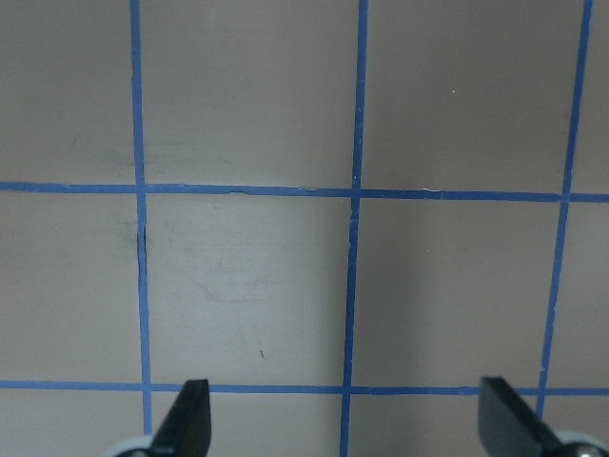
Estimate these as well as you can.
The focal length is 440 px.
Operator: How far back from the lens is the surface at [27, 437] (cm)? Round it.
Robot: Around 53 centimetres.
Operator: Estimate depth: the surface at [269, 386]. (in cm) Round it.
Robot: 53 centimetres or so.
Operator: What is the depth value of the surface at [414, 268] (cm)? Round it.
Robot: Roughly 51 centimetres.
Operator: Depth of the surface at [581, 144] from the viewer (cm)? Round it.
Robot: Around 49 centimetres.
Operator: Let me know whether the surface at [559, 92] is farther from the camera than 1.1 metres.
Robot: no
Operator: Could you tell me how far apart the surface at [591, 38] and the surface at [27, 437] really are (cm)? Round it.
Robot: That's roughly 80 centimetres.
